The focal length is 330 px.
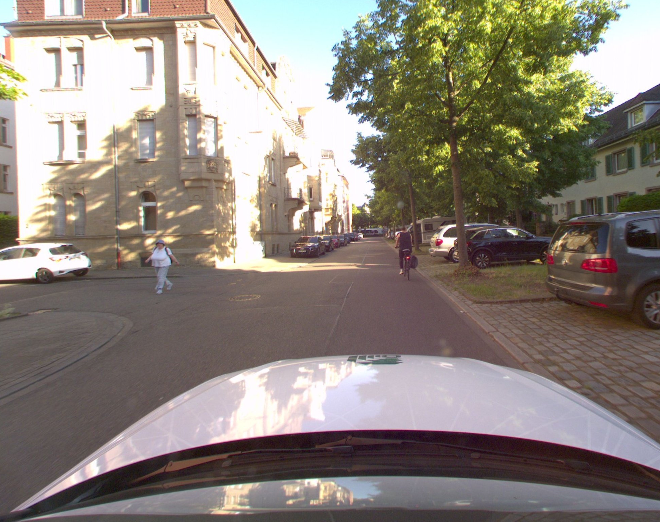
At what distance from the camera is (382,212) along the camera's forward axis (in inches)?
1907

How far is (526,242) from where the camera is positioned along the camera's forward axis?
11439 millimetres

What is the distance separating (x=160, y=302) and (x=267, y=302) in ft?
11.3

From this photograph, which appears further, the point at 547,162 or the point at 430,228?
the point at 430,228

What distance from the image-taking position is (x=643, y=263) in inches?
161

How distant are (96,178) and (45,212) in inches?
120

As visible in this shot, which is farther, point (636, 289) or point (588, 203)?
point (588, 203)

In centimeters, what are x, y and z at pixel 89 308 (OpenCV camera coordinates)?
(-589, 110, 913)

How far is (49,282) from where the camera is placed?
1432cm

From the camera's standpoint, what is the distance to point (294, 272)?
1400 centimetres

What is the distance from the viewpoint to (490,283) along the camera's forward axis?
26.4ft

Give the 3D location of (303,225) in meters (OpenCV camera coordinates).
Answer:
(-2.69, -3.90, 36.35)

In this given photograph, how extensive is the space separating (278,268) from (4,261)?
10256 millimetres

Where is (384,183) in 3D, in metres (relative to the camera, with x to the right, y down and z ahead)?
(4.00, -5.43, 22.71)

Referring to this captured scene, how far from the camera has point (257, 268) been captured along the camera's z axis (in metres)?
16.0

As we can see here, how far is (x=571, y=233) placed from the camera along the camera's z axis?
5.02m

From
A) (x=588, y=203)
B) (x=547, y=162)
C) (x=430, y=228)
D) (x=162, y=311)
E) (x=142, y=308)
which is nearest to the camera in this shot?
(x=162, y=311)

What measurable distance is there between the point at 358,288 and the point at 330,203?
40.9 m

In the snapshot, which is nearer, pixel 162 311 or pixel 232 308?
pixel 232 308

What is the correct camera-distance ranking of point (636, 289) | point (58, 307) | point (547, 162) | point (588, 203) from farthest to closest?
point (588, 203) → point (547, 162) → point (58, 307) → point (636, 289)

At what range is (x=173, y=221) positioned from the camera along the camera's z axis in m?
17.1

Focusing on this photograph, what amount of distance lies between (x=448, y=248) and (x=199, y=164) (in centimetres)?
1239

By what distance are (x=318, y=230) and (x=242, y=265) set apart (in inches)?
1085
